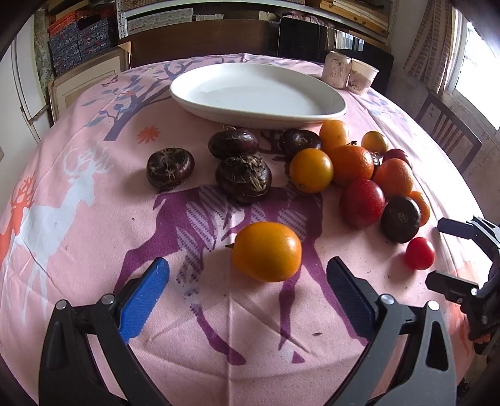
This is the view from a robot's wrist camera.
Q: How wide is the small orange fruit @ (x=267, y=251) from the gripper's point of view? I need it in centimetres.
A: 3.9
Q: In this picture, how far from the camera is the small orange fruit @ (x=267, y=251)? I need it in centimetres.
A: 9.9
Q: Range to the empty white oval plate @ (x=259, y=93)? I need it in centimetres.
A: 27.0
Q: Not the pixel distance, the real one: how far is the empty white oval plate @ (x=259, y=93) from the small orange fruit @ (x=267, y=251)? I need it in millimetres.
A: 266
